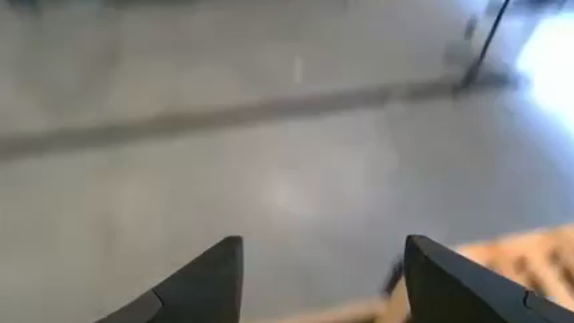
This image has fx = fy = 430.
1. What is the distance between the camera and the spot at column 310, row 47?
(1) 5.65 metres
(2) 3.39 metres
(3) 2.03 metres
(4) 1.22 metres
(3)
2. How much is the distance from the spot at column 571, row 35 to the spot at column 447, row 176?
(1) 0.65 metres
(2) 1.25 metres
(3) 2.41 metres
(4) 0.34 metres
(2)
3. how much deeper in the frame is the spot at column 151, row 82 than the spot at column 447, row 176
(1) 0.12 metres
(2) 0.05 metres
(3) 0.24 metres
(4) 0.03 metres
(3)
4. What's the camera's distance to the spot at column 23, row 164?
(1) 2.42 metres
(2) 1.49 metres
(3) 0.92 metres
(2)
5. How far from the camera would you say the spot at column 571, row 35 is?
(1) 4.27 metres
(2) 2.19 metres
(2)
